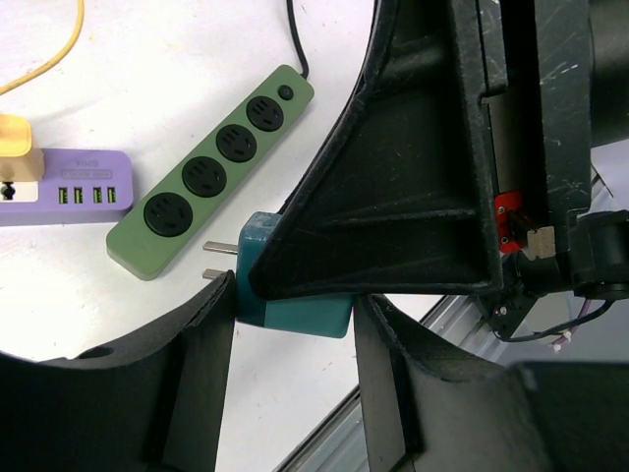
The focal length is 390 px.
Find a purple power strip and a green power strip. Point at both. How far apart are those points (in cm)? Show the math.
Purple power strip: at (85, 186), depth ~ 28.2 cm
Green power strip: at (155, 230), depth ~ 29.5 cm
Gap in the image plane ~ 5.7 cm
Depth gap = 29.5 - 28.2 = 1.3 cm
Total distance = sqrt(gap in the image plane**2 + depth gap**2) = sqrt(5.7**2 + 1.3**2) = 5.8 cm
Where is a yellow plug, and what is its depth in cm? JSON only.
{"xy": [21, 152], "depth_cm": 23.3}
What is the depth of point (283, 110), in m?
0.375
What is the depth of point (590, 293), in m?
0.394
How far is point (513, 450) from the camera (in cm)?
4.0
